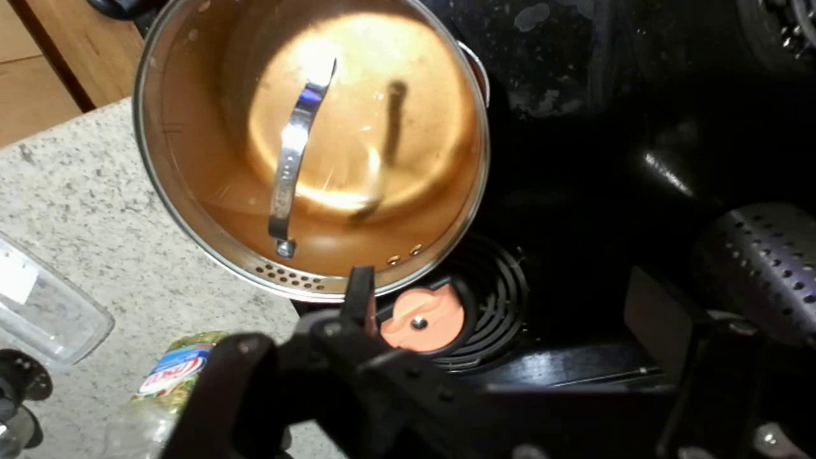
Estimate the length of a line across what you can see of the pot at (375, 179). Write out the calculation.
True span ≈ 23.3 cm
Edges: (141, 151), (489, 151)
Span in pixels = 489 - 141 = 348 px
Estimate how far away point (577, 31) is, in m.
0.382
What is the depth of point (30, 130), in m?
1.443
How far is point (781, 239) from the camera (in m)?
0.392
